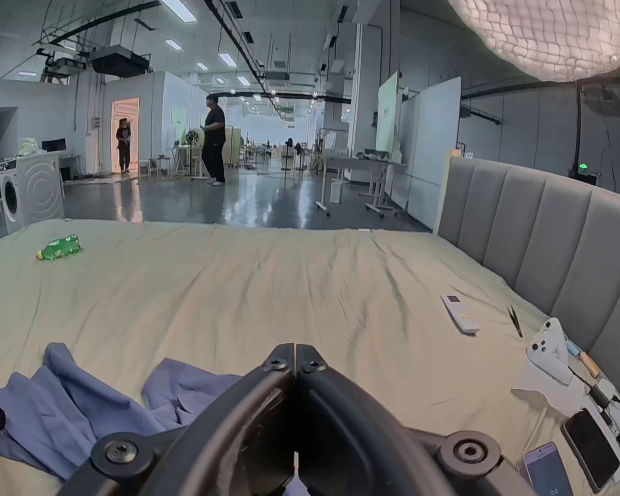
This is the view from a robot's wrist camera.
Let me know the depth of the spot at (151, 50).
4.72m
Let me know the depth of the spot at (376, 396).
0.31m
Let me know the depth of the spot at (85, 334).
0.31m
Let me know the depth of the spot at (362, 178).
5.50m
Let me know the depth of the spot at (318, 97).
6.36m
